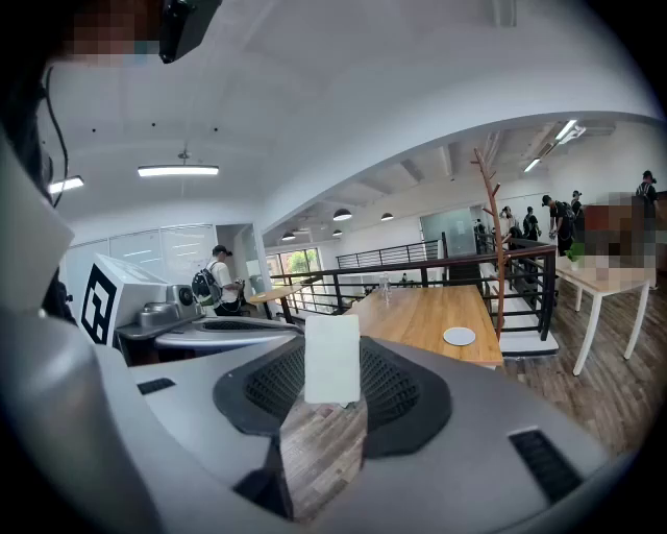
How far is the wooden table at 417,318 from where the picture was taken (m)? Answer in a sentence. I'd estimate 0.89 m.
Okay, the small white plate at 459,337 versus pixel 454,187: which one's closer to the camera? Reply in plain English. The small white plate at 459,337, by the look of it.
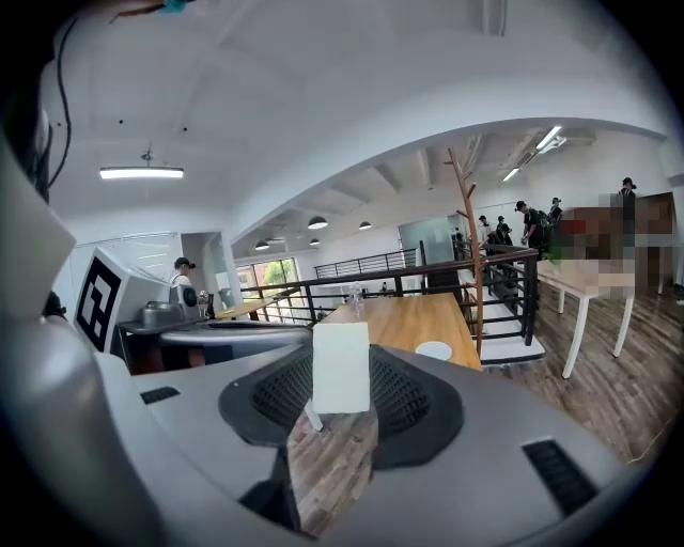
How far is the white plate at 433,352 from where the picture was taken (m)? Answer in a sentence. I'd estimate 0.59 m.
Okay, the white flat panel at 342,369 versus the wooden table at 412,321: which one's closer to the camera? Tell me briefly. The white flat panel, by the look of it.
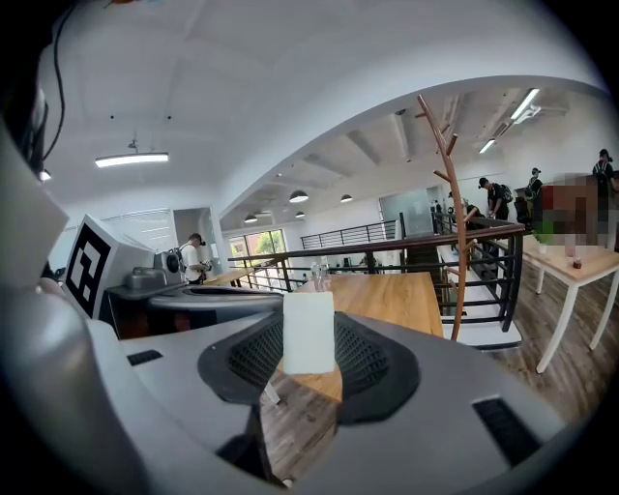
How far is pixel 229,128 from where the picture was taken (m)? Answer in a sentence. I'd estimate 2.16 m.
Okay, pixel 240,231 versus the pale food block at 309,329: which one's closer to the camera? Reply in plain English. The pale food block at 309,329, by the look of it.
